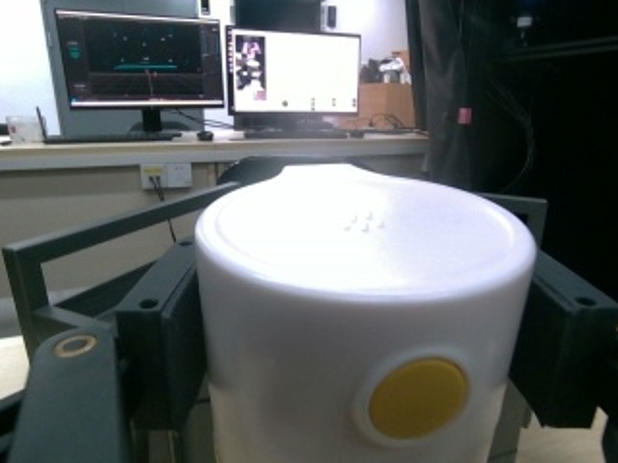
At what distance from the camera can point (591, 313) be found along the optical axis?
69mm

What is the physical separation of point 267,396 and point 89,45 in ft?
6.248

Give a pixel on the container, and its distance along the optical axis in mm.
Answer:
(362, 290), 58 mm

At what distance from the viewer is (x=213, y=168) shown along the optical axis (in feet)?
5.080

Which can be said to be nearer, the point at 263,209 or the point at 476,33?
the point at 263,209

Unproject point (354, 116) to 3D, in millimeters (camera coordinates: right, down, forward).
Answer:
(214, -543, 1987)

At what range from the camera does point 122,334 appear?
70 mm

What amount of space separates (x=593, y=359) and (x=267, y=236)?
0.195 ft

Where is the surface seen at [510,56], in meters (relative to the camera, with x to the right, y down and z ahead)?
(0.669, -0.580, 1.389)

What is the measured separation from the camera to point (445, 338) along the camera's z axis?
0.196 feet

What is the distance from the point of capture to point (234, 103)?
181.7cm

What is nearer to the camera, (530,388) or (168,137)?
(530,388)

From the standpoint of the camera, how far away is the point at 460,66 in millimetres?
1443

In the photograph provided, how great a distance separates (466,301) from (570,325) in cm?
2.4

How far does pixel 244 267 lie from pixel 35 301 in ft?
0.557

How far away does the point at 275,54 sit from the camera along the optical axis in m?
1.810

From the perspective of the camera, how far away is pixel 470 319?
61 millimetres

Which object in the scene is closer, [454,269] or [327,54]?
[454,269]
